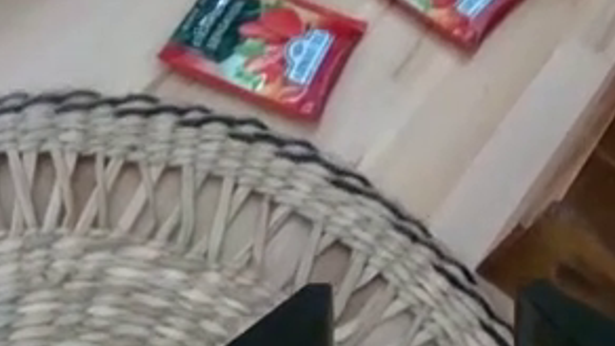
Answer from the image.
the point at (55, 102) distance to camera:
28.7 cm.
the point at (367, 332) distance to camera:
25.3 cm.
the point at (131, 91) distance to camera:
29.8 cm.
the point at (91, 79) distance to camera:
29.9 cm.
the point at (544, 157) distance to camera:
30.2 cm.
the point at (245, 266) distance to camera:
26.1 cm.
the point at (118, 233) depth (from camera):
26.1 cm.
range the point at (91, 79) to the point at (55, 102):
2.0 cm.
